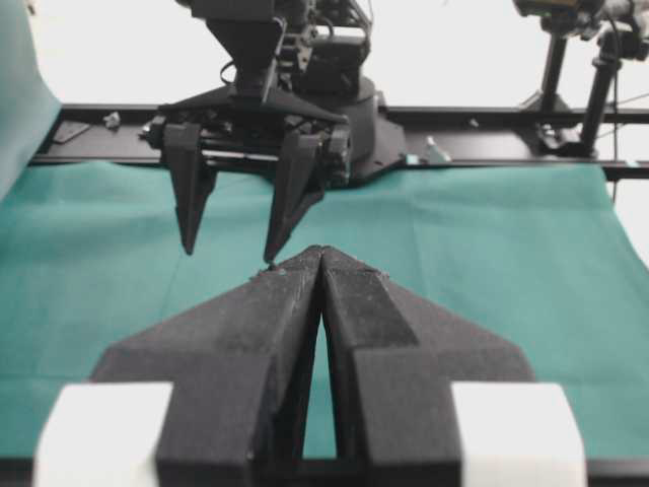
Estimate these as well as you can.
(1) What is the distance between the camera and the black frame rail seen at (487, 141)? Give it in centimetres.
Solution: 73.9 cm
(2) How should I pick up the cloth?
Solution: Pinch a fold and lift gently.
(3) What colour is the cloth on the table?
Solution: The cloth is teal green.
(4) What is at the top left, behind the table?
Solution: It's a black robot arm with a two-fingered gripper.
